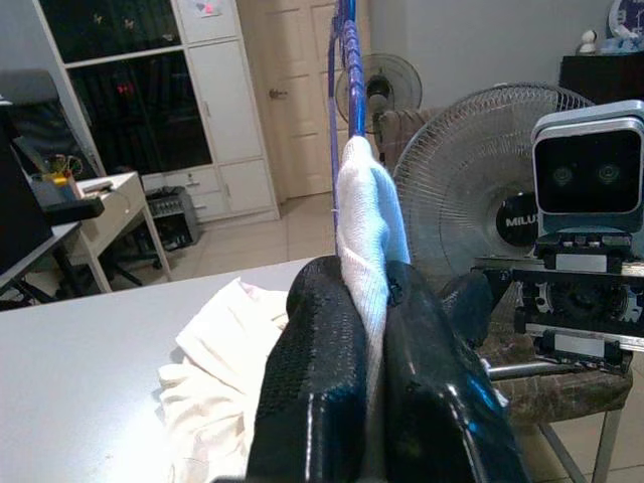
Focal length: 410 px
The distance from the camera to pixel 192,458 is 386 mm.
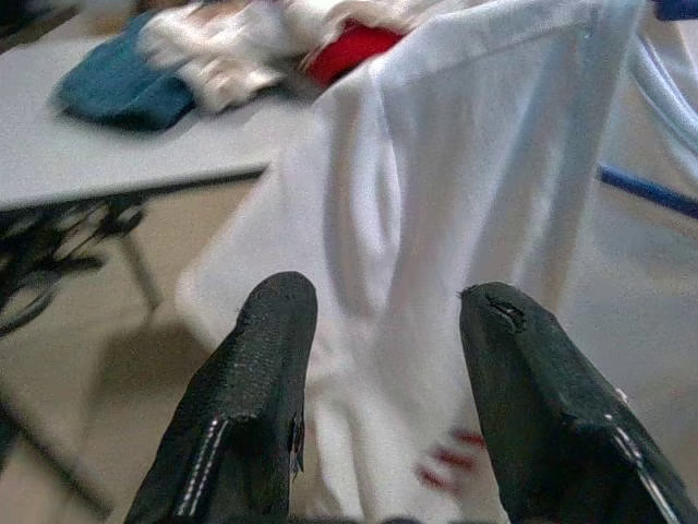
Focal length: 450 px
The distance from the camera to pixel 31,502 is 871 mm.
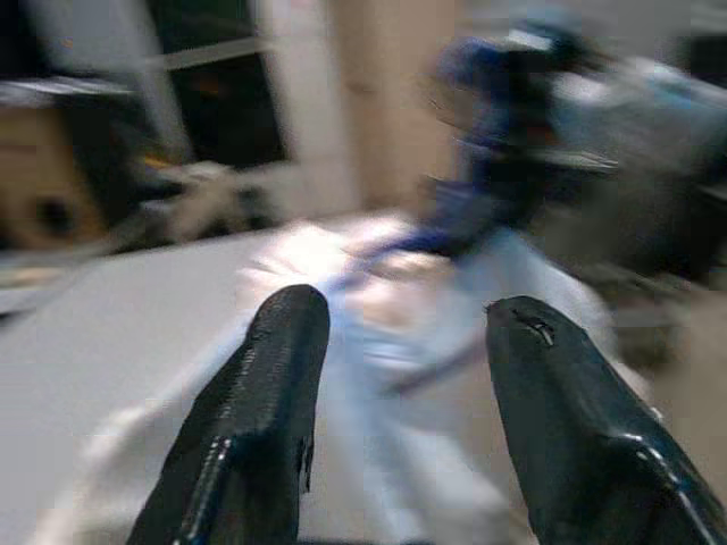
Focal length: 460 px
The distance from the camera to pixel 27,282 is 931 mm.
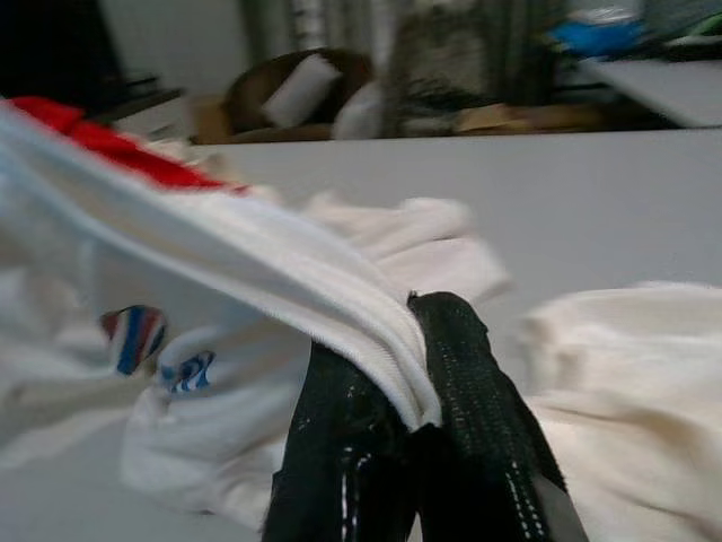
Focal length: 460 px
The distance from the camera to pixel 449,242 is 422 mm.
